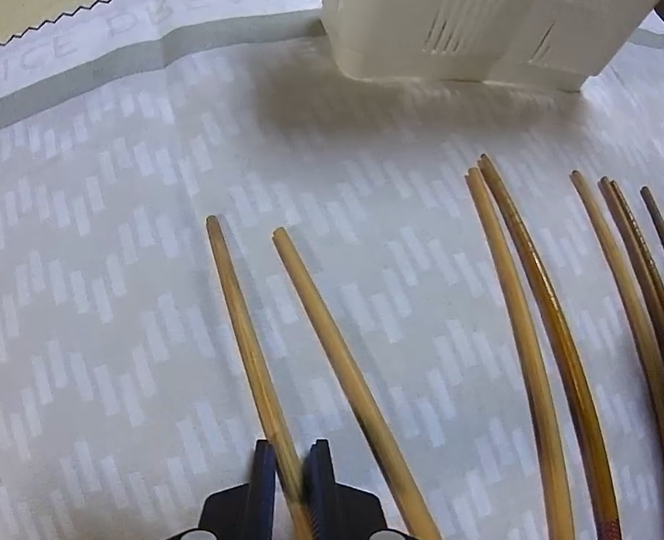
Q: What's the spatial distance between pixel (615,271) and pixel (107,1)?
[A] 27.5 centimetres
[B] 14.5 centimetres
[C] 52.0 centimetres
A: A
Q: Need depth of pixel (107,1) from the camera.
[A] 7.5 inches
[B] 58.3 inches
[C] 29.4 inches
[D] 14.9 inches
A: A
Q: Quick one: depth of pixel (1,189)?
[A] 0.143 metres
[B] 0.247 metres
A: A
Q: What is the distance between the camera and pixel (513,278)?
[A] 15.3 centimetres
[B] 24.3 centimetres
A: A
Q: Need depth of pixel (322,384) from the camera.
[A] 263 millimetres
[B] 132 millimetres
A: B
